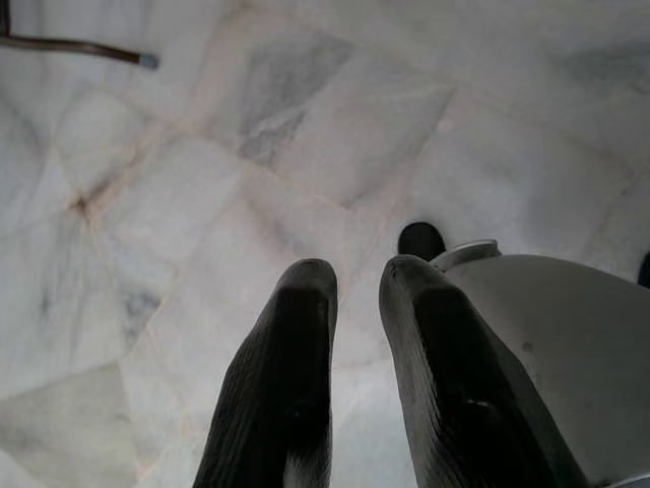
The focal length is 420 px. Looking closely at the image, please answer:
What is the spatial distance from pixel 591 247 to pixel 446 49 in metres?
0.369

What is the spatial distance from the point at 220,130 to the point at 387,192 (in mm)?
322

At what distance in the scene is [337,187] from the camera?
0.679 metres

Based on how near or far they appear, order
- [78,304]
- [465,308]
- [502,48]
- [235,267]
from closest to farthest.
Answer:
1. [465,308]
2. [502,48]
3. [235,267]
4. [78,304]

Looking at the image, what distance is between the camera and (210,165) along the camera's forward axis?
743 mm

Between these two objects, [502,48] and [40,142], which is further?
[40,142]

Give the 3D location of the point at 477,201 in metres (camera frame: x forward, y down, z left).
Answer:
(0.625, -0.066, -0.227)

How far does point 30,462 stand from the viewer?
33.80 inches

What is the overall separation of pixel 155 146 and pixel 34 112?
1.062 ft

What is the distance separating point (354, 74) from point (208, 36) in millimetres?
295

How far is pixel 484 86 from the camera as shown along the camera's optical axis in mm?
624

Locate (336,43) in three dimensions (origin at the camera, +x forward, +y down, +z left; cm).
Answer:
(68.2, -33.6, -1.4)

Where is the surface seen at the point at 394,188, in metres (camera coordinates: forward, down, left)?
(0.655, -0.090, -0.105)

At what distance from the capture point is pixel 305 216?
693 mm

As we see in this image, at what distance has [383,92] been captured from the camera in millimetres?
662

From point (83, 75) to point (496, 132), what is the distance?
807 mm

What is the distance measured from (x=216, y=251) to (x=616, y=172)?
640mm

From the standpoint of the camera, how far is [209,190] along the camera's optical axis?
74.3cm

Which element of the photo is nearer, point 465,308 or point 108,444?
point 465,308

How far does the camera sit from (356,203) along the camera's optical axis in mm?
670

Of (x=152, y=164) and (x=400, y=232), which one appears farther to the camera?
(x=152, y=164)

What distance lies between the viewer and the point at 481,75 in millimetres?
626

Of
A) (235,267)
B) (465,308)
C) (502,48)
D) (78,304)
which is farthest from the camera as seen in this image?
(78,304)
